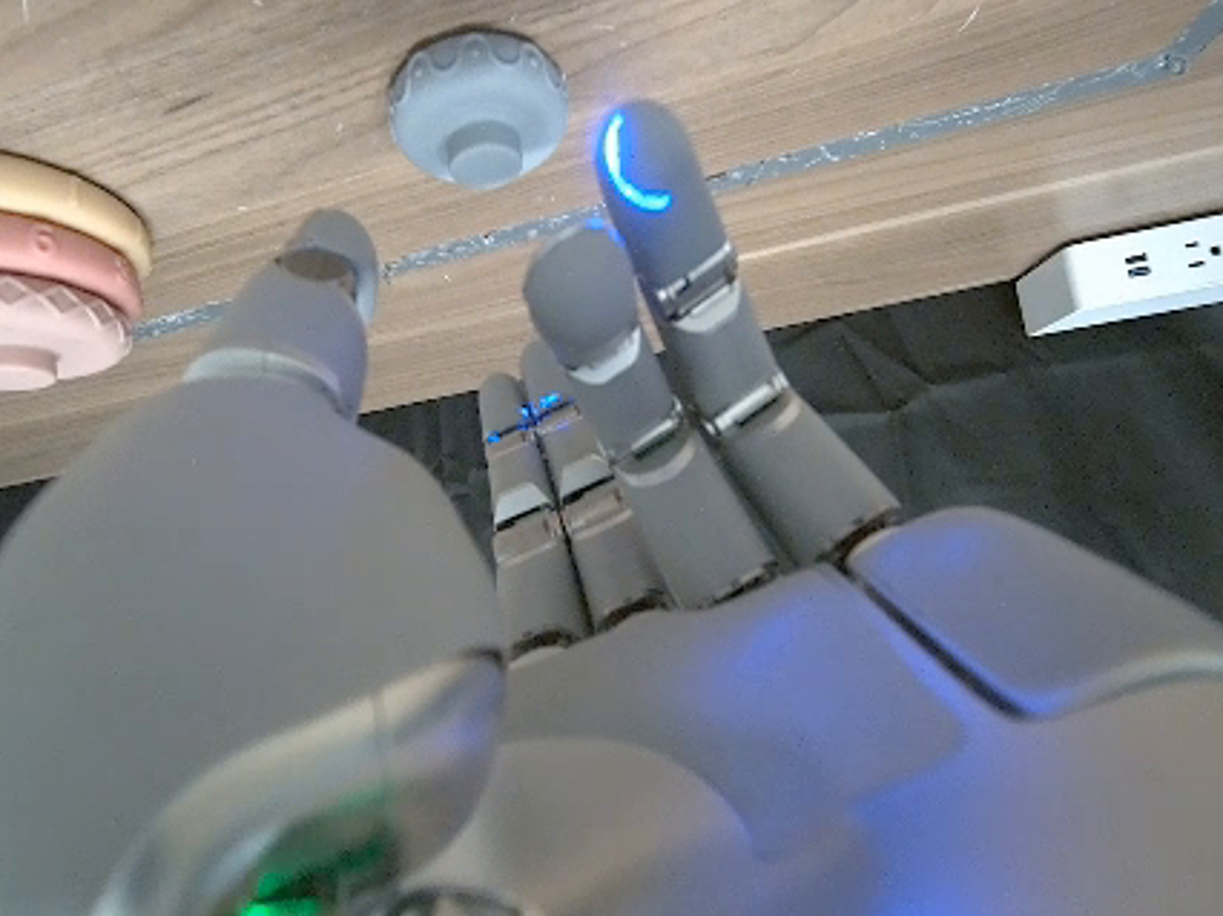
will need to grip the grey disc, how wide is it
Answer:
5.7 cm
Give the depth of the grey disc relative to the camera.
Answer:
20.0 cm
